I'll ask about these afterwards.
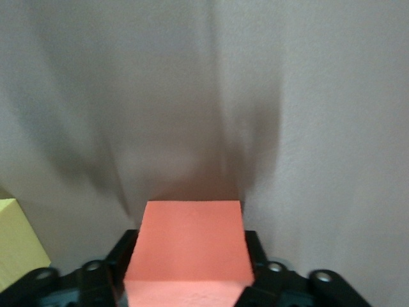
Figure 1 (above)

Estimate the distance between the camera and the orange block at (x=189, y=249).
about 129 millimeters

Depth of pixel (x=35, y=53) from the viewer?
about 124 millimeters

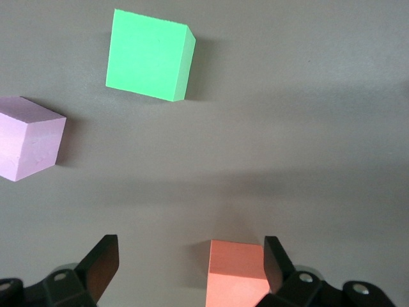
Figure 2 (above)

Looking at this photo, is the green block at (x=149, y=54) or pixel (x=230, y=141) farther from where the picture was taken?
pixel (x=230, y=141)

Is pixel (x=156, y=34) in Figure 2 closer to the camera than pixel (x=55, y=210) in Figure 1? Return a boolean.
false

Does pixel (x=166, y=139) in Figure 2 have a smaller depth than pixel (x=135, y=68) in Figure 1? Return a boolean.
false

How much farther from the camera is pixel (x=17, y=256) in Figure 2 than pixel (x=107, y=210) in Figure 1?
168 millimeters

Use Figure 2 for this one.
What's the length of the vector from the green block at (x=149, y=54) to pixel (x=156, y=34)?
about 17 millimeters

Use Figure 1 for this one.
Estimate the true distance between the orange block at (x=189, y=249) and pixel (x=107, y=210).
about 72 millimeters

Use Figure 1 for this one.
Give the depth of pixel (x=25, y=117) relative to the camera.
about 140 millimeters

